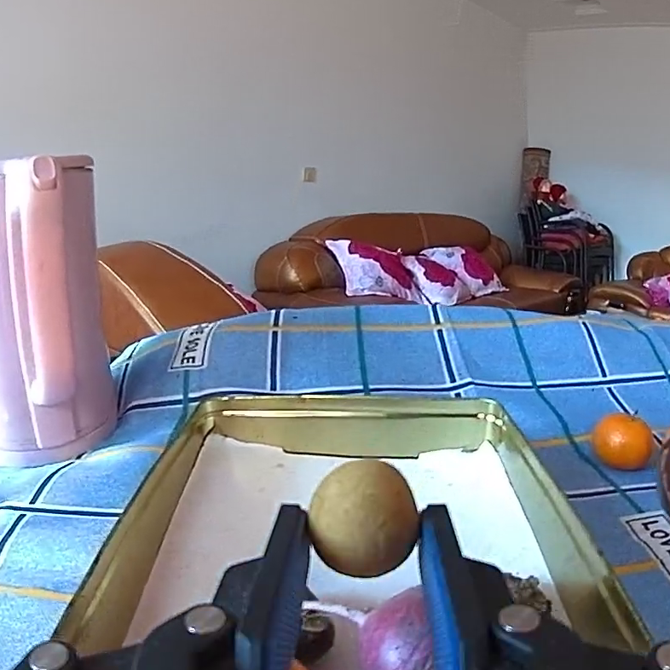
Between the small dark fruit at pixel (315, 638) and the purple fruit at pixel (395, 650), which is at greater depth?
The small dark fruit.
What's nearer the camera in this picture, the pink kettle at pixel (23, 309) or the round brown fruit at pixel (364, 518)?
The round brown fruit.
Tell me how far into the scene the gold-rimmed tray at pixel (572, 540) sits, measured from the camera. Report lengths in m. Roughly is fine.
0.21 metres.
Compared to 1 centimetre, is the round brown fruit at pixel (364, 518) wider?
Yes.
